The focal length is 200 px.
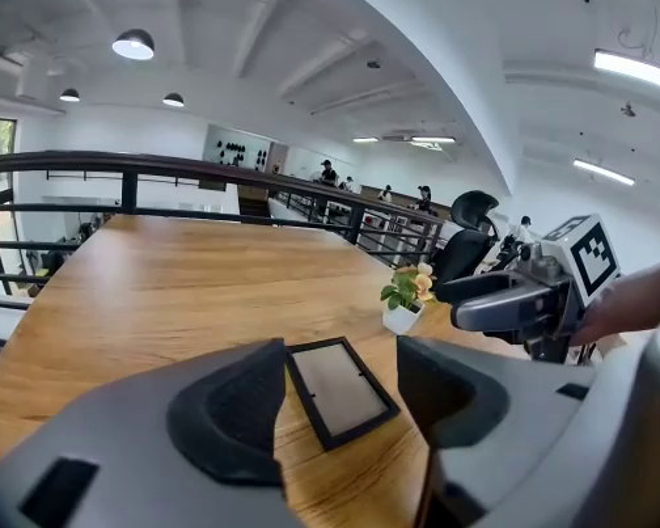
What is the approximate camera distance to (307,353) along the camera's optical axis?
29.3 cm

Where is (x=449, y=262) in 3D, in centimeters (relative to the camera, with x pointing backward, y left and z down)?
(-67.3, -45.0, 0.2)

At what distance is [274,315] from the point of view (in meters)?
0.363

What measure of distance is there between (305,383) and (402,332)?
23.6 centimetres

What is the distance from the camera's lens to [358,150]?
5.291 meters

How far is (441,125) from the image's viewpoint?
3.559 meters

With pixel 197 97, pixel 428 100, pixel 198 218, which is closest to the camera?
pixel 198 218

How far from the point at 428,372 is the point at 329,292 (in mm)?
427

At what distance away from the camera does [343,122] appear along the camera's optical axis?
196.53 inches

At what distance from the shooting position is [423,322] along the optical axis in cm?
46.3

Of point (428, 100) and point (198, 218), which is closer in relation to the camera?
point (198, 218)

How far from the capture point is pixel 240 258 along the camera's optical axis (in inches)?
20.44

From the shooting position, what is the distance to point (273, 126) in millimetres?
4657

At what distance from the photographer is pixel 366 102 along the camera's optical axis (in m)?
3.768

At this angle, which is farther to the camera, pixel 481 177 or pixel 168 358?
pixel 481 177

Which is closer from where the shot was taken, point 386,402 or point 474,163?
point 386,402

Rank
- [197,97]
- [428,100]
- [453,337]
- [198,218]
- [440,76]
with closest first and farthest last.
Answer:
[453,337], [198,218], [440,76], [428,100], [197,97]

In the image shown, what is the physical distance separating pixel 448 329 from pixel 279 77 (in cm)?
561.2

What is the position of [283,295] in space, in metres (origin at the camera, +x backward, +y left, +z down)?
(-0.428, 0.102, 0.070)

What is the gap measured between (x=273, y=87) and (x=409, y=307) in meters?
6.080

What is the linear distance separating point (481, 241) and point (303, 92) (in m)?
5.614

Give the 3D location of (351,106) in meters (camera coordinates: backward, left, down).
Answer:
(-4.135, -0.528, -4.022)

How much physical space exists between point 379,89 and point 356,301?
462.4 cm
